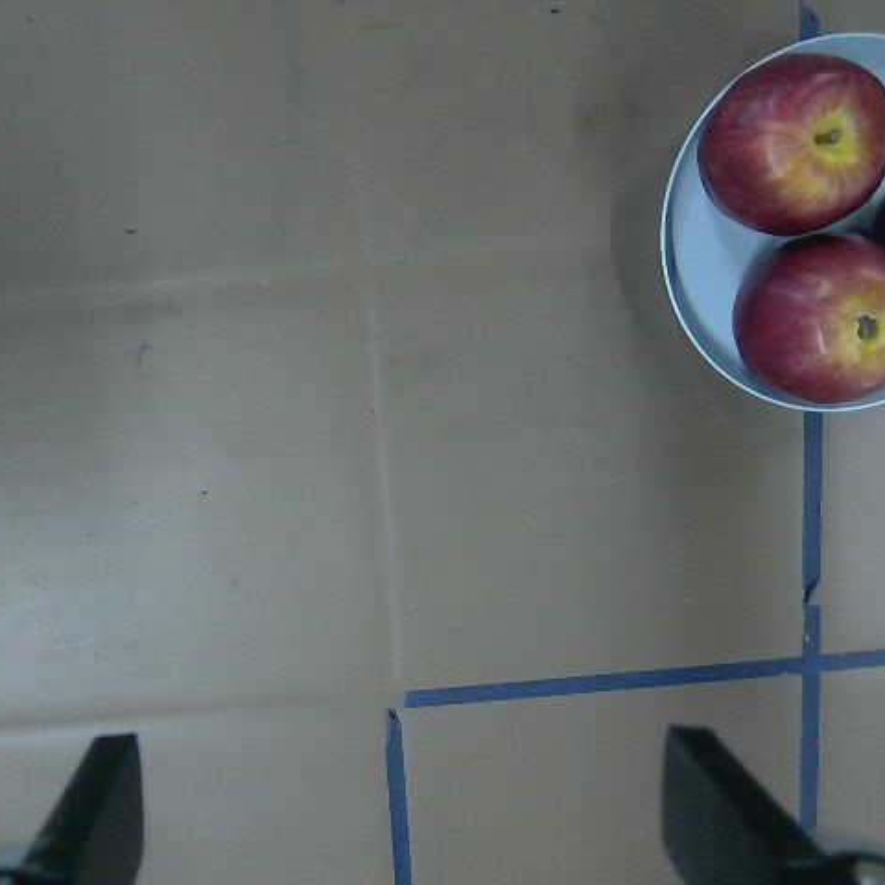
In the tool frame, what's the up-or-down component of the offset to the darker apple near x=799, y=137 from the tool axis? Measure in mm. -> Shift 167mm up to line up.
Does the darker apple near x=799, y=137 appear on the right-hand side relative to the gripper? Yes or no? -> yes
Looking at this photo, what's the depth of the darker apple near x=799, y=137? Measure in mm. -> Close to 364mm.
